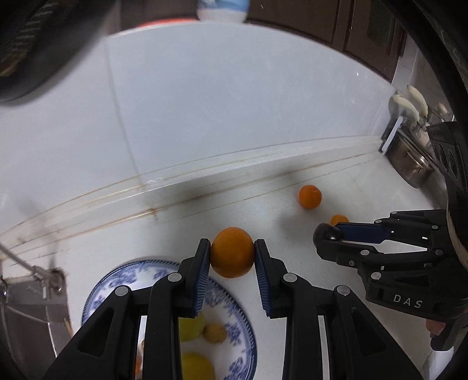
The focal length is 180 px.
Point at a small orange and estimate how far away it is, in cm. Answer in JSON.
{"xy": [231, 253], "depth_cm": 10.6}
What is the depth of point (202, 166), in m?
0.258
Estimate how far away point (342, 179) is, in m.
0.345
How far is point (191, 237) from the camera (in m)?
0.241
